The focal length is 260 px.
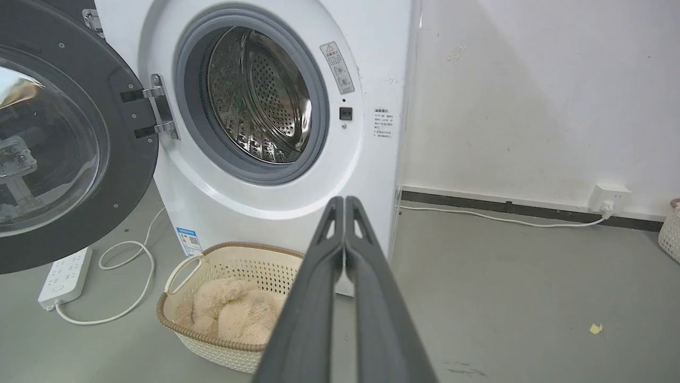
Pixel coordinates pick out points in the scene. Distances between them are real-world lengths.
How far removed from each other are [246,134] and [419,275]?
61.2 cm

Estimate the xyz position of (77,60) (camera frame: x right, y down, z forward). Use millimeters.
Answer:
(-440, -218, 420)

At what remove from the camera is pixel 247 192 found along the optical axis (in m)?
0.611

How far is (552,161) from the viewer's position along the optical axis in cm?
86.3

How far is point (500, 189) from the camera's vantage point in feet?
3.138

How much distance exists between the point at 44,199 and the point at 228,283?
367mm

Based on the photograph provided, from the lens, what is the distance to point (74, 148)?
445mm

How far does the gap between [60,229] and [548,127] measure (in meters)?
1.294

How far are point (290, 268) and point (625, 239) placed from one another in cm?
112.3

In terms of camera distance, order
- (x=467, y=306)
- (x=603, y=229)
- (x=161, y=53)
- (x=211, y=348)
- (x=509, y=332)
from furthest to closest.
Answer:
(x=603, y=229) → (x=467, y=306) → (x=509, y=332) → (x=161, y=53) → (x=211, y=348)

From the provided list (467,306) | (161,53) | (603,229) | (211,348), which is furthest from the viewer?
(603,229)

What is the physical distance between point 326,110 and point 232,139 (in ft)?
0.915

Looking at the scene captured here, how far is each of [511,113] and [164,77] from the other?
0.973 m

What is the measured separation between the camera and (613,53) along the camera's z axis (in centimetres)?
68.3

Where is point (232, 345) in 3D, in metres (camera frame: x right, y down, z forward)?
(-0.175, 0.265, 0.436)

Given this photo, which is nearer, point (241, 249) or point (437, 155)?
point (241, 249)

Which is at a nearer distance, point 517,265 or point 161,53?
point 161,53

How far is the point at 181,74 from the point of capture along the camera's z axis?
1.687 ft

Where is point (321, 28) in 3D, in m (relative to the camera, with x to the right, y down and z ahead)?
(-0.023, -0.246, 0.395)

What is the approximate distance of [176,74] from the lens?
0.521 metres

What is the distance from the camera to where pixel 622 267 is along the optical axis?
733 mm

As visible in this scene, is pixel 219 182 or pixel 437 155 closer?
pixel 219 182

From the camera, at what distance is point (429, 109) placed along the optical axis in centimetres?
89.7
